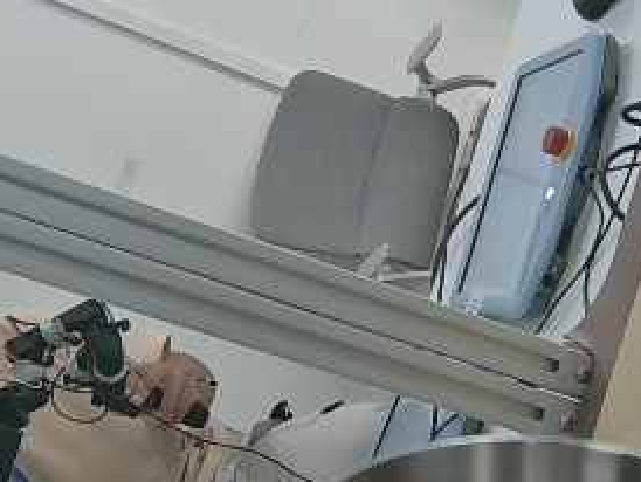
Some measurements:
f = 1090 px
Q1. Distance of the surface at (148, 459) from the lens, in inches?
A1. 68.5in

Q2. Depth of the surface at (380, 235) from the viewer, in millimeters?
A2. 2451mm

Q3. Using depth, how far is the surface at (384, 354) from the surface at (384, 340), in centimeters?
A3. 0.9cm

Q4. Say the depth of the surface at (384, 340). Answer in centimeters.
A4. 65.6cm

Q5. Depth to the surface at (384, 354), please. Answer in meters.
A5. 0.656m

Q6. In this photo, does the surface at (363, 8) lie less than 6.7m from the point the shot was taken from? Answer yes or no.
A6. yes

